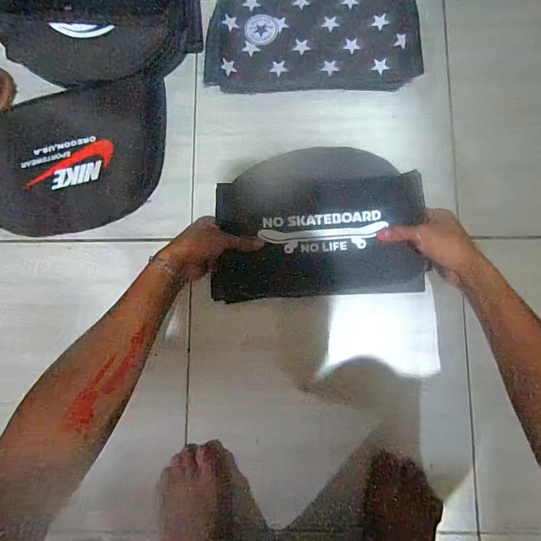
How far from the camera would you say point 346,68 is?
0.500 m

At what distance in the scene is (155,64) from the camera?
1.791 feet

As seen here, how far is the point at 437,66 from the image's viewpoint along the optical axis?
530mm

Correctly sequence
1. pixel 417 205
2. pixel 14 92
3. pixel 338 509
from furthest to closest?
pixel 14 92 > pixel 338 509 > pixel 417 205

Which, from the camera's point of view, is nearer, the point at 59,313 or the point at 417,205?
the point at 417,205

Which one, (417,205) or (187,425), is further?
(187,425)

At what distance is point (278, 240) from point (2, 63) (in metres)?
0.535

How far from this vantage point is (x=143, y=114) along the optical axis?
548 millimetres

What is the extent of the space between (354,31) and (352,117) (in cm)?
12.1

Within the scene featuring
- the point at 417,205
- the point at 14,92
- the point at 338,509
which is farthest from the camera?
the point at 14,92

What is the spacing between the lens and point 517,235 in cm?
50.4

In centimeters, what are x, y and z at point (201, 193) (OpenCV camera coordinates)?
(-10.6, -12.1, 55.2)

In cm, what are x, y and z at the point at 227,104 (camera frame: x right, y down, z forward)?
(-6.7, -26.2, 54.7)

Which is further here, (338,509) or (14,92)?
(14,92)

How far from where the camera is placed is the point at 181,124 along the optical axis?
1.808ft

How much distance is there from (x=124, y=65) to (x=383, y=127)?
1.352 feet

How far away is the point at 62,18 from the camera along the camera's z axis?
0.511 metres

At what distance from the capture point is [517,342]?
13.84 inches

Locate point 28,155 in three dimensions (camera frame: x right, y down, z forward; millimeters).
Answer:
(-356, -173, 536)

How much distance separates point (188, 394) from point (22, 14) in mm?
606

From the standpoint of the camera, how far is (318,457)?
53.2cm

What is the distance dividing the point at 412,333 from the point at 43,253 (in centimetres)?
55.9

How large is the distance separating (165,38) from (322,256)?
41.5cm
